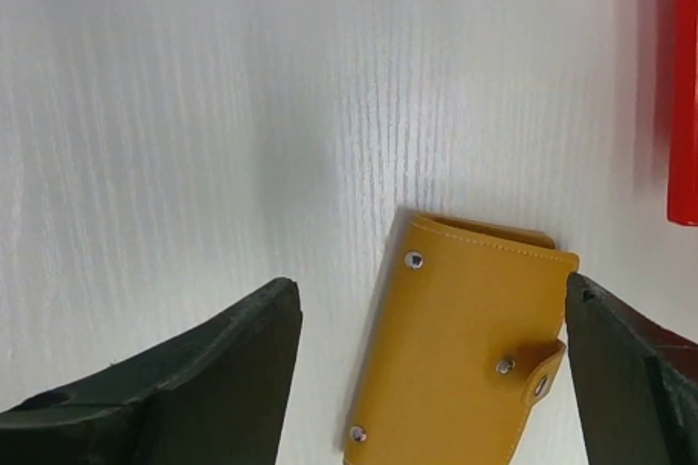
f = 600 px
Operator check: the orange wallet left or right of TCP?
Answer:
Right.
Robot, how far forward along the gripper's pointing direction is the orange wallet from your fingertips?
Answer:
30 millimeters.
